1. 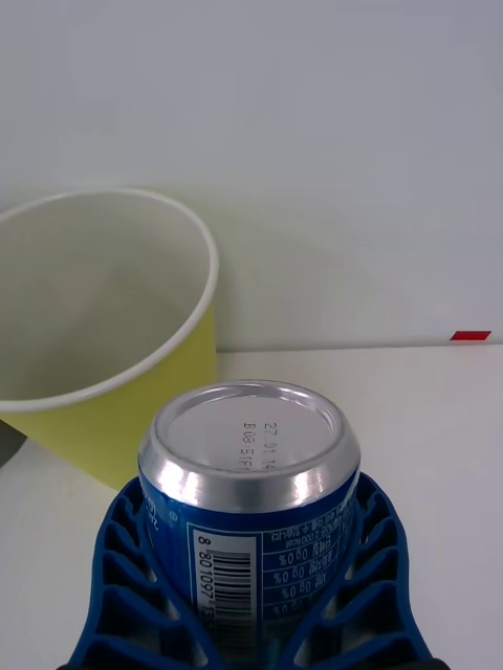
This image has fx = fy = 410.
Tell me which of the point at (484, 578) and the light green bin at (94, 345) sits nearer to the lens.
I'd say the point at (484, 578).
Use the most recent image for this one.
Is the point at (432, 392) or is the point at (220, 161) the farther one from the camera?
The point at (432, 392) lies farther out.
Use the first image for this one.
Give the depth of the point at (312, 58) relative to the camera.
I'd estimate 26.5 cm.
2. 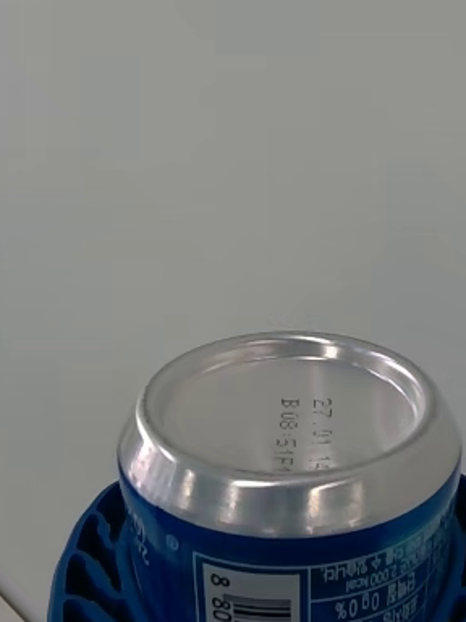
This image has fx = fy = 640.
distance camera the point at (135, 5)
The camera is 26.2 cm from the point at (135, 5).
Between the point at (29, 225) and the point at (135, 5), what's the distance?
Best guess: 14.4 cm.
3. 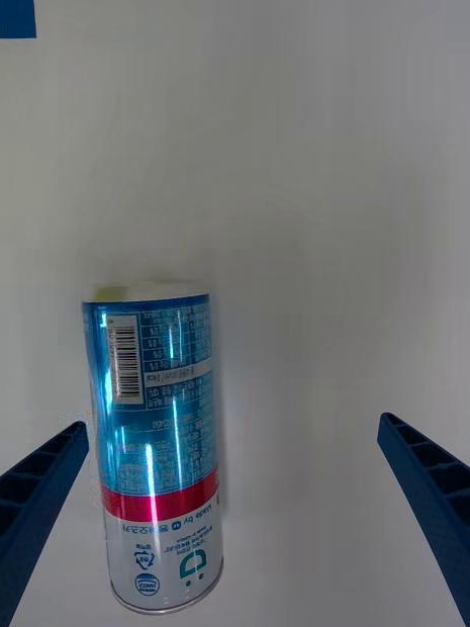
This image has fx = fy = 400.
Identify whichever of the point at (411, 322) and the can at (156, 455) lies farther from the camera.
It would be the point at (411, 322).
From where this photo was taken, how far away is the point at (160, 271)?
The depth is 19.1 cm.
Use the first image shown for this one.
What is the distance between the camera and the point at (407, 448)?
Close to 42.6 cm.
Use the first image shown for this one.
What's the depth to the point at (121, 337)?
Around 45.7 cm.
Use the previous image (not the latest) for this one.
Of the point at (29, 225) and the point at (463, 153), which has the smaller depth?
Closer: the point at (463, 153)
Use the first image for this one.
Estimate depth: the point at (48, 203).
It's roughly 33.3 cm from the lens.
